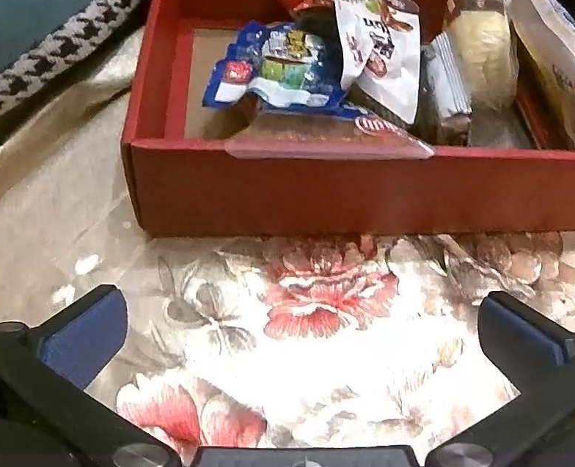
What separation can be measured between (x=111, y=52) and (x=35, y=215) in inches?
4.67

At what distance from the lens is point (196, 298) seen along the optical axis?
0.27 metres

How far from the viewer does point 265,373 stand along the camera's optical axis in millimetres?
253

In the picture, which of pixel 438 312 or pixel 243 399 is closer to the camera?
pixel 243 399

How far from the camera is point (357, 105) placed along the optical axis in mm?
260

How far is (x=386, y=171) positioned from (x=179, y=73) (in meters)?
0.17

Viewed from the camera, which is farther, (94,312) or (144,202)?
(144,202)

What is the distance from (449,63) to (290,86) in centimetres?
8.8

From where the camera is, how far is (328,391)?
0.25m

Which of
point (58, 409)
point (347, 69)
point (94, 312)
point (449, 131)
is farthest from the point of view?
point (449, 131)

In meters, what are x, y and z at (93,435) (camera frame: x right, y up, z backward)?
(-0.026, -0.028, -0.069)

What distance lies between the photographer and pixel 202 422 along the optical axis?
23.9 centimetres

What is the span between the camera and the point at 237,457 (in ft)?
0.21

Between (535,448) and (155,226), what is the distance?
0.777 ft

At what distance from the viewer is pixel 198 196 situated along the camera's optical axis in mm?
255

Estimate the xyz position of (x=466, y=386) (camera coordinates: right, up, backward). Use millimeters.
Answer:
(87, -77, -254)

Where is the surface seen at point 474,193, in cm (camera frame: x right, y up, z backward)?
(9.5, 1.9, -26.8)

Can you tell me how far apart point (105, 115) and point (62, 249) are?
97 mm

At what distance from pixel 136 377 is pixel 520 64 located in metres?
0.28

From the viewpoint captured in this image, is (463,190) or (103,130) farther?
(103,130)

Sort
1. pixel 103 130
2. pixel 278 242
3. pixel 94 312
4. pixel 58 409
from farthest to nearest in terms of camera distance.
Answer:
pixel 103 130
pixel 278 242
pixel 94 312
pixel 58 409

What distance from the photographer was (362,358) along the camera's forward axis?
0.26 meters

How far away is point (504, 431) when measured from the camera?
68 mm
